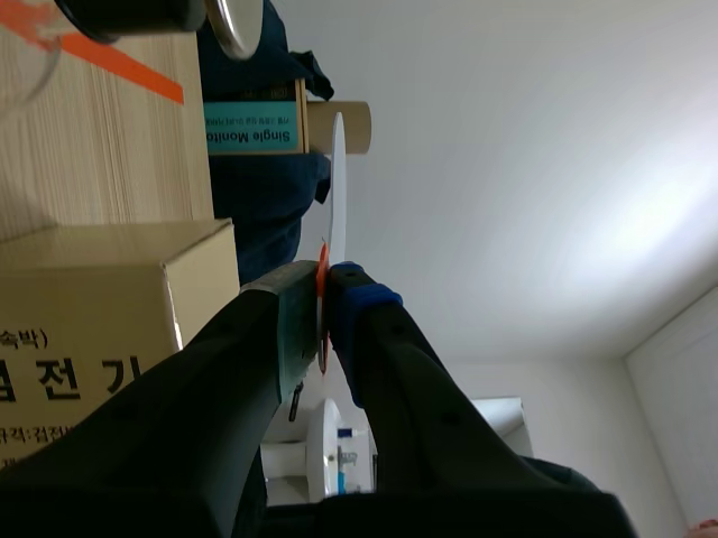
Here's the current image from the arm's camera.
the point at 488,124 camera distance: 1138 millimetres
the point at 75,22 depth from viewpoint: 102 millimetres
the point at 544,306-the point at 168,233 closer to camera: The point at 168,233
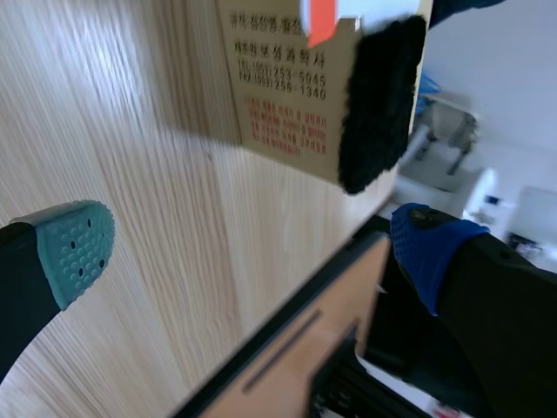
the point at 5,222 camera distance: 177 millimetres
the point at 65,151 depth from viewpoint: 186 millimetres
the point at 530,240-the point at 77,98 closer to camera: The point at 77,98
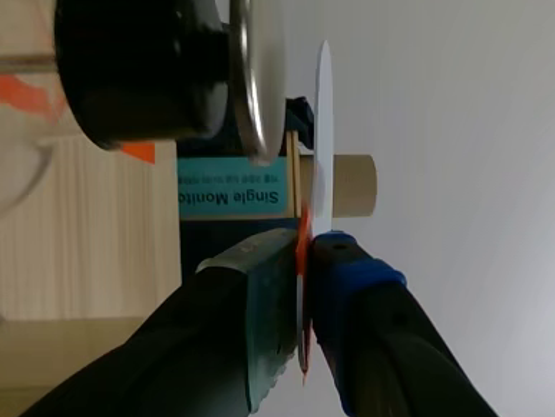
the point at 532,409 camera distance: 1786 millimetres
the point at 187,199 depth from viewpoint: 639 millimetres
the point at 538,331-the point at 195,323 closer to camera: The point at 195,323
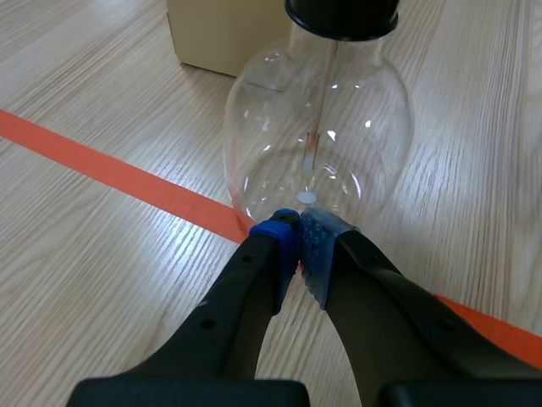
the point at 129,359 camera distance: 159 millimetres
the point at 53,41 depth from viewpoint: 287 millimetres
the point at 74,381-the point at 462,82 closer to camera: The point at 74,381
